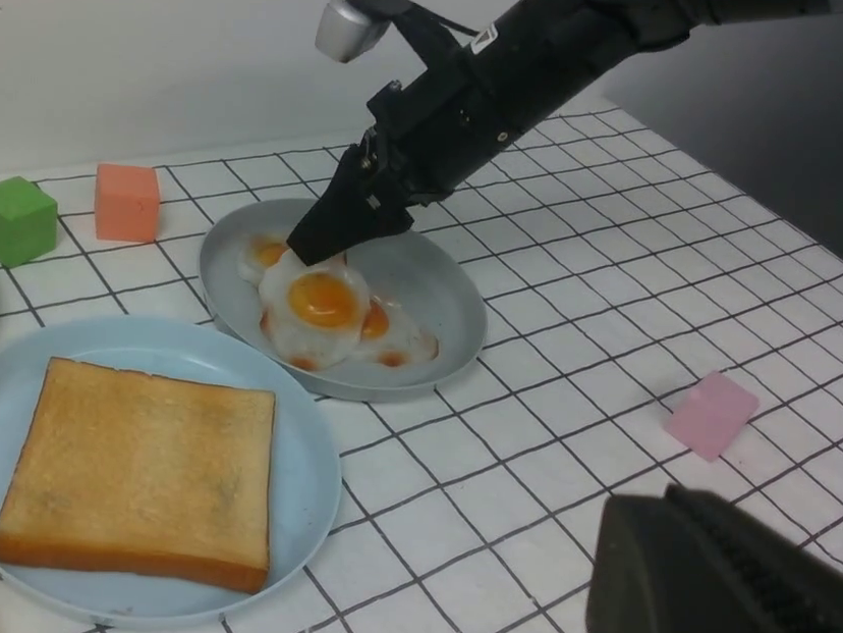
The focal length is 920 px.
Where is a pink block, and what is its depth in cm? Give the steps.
Position in the image: (713, 416)
Opposite edges: (687, 447), (735, 382)
Span in the image = √((735 − 687)² + (447 − 382)²) = 81 px
Physical span ≈ 5.1 cm
Distance from the camera = focal length × physical span / span in the image = 920 × 5.1 / 81 = 57.9 cm
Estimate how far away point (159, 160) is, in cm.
67.8
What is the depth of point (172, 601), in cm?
38.7
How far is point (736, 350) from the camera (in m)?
0.684
